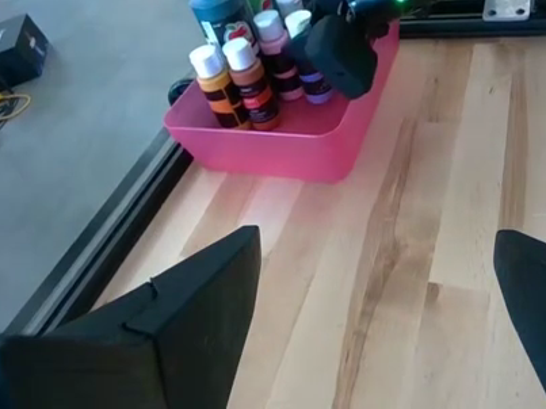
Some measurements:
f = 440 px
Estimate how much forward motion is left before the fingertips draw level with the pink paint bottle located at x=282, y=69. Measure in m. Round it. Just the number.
0.39
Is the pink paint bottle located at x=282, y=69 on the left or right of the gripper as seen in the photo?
left
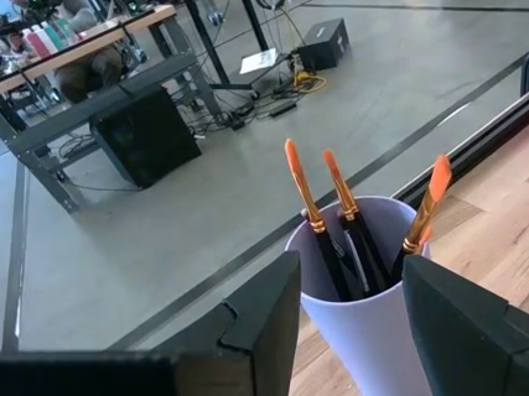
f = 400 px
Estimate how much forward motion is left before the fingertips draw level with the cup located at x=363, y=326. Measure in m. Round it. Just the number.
0.07
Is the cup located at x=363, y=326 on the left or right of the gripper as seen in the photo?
right
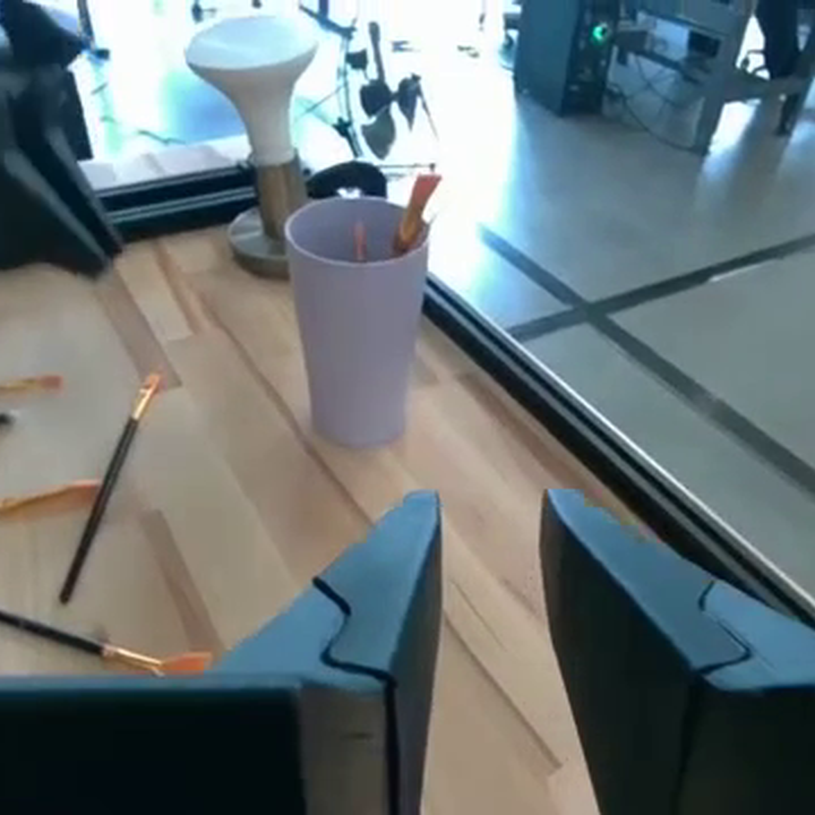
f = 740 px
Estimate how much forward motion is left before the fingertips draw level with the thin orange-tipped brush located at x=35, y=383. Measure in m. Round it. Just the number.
0.35
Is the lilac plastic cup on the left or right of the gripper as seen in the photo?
left
